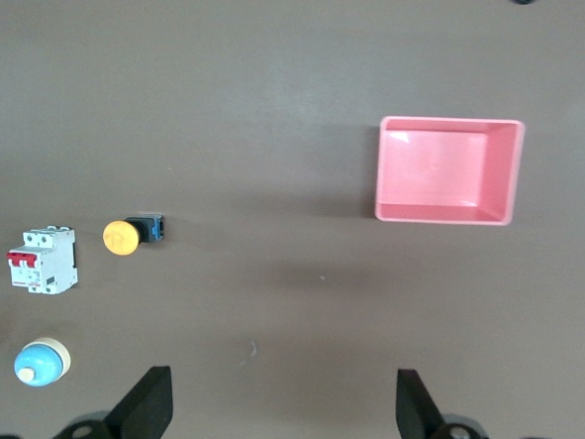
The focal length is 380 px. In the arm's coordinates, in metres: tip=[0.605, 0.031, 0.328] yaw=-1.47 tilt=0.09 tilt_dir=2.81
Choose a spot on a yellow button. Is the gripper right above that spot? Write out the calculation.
Yellow button: pixel (120, 235)
Spot straight below the gripper: (312, 233)
Offset right in the picture ≈ -0.210 m
Offset up in the picture ≈ 0.014 m
Picture right, in the arm's axes = (cos(yaw), sin(yaw)) = (cos(-1.47), sin(-1.47)) = (0.101, -0.995)
Picture up, in the arm's axes = (-sin(yaw), cos(yaw)) = (0.995, 0.101)
Move = offset right × picture right + offset up × picture up = -0.210 × (0.101, -0.995) + 0.014 × (0.995, 0.101) = (-0.007, 0.210) m
Target = tip + move = (0.605, 0.031) + (-0.007, 0.210) = (0.598, 0.241) m
Length of the move = √((-0.007)² + 0.210²) = 0.210 m
Lined up (within 0.02 m)? 0.210 ≥ 0.02, so no
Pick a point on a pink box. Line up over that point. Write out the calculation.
Pink box: pixel (447, 170)
Spot straight below the gripper: (312, 233)
Offset right in the picture ≈ 0.168 m
Offset up in the picture ≈ 0.079 m
Picture right, in the arm's axes = (cos(yaw), sin(yaw)) = (cos(-1.47), sin(-1.47)) = (0.101, -0.995)
Picture up, in the arm's axes = (-sin(yaw), cos(yaw)) = (0.995, 0.101)
Move = offset right × picture right + offset up × picture up = 0.168 × (0.101, -0.995) + 0.079 × (0.995, 0.101) = (0.096, -0.159) m
Target = tip + move = (0.605, 0.031) + (0.096, -0.159) = (0.701, -0.128) m
Length of the move = √(0.096² + (-0.159)²) = 0.186 m
Lined up to begin with (within 0.02 m)? 0.186 ≥ 0.02, so no
